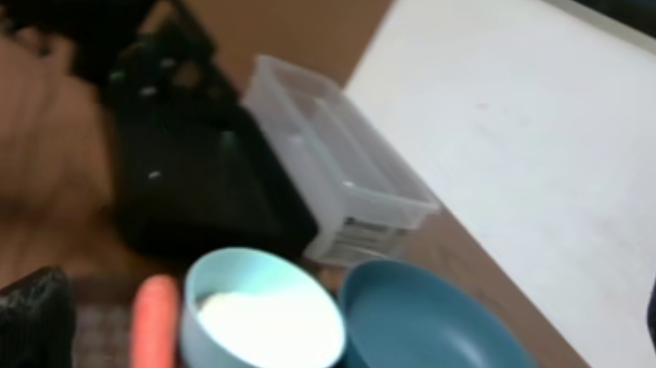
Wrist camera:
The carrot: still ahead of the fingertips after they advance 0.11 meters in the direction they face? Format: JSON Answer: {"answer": true}
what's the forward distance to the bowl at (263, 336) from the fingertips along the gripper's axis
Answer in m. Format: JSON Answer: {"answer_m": 0.237}
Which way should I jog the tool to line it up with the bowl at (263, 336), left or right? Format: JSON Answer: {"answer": "left"}
